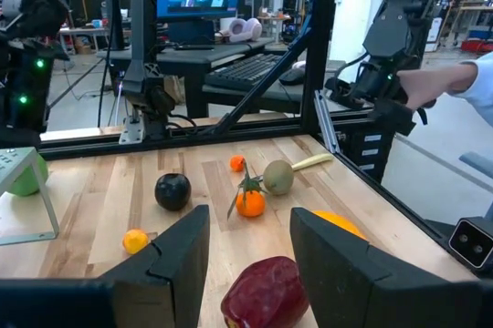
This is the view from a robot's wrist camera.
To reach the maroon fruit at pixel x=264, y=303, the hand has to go right.
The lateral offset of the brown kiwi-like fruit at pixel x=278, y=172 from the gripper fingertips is eight centimetres to the right.
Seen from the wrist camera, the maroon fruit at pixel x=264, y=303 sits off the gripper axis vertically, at fourteen centimetres down.
